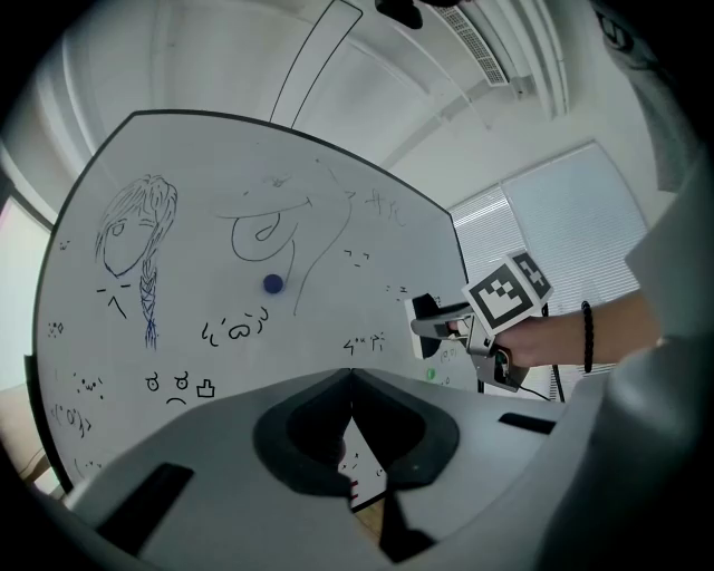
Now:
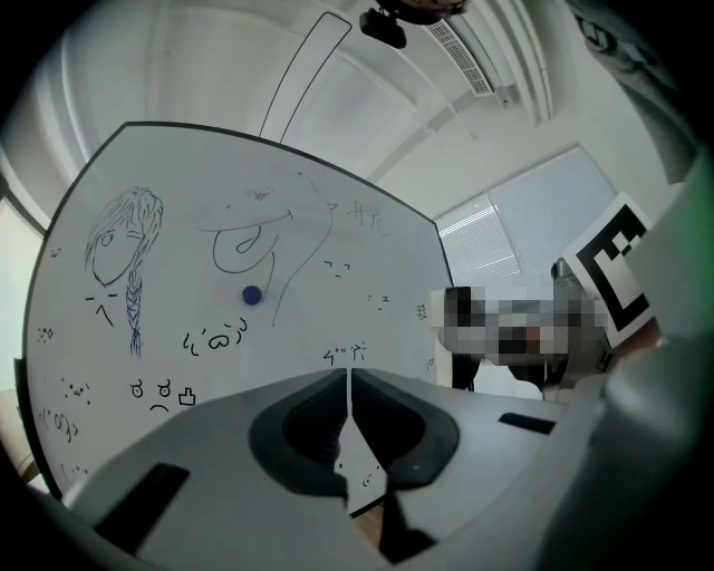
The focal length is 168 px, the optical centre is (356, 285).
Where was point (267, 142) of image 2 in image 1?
[282, 128]
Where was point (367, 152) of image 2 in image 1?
[378, 140]
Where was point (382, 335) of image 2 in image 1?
[399, 325]
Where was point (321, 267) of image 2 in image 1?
[341, 255]
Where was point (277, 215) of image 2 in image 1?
[296, 203]
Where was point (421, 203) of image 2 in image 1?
[433, 193]
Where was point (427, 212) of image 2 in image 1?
[442, 202]
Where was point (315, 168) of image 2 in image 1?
[332, 156]
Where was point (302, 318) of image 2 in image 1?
[323, 307]
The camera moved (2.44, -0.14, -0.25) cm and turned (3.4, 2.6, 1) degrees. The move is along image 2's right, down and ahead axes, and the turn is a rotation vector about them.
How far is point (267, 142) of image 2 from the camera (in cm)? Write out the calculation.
Same point in image 1: (282, 128)
Lens distortion: too large to triangulate
Depth by eye: about 33.4 cm
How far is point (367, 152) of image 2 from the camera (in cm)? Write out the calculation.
Same point in image 1: (378, 140)
Lens distortion: too large to triangulate
Depth by eye: about 201.9 cm
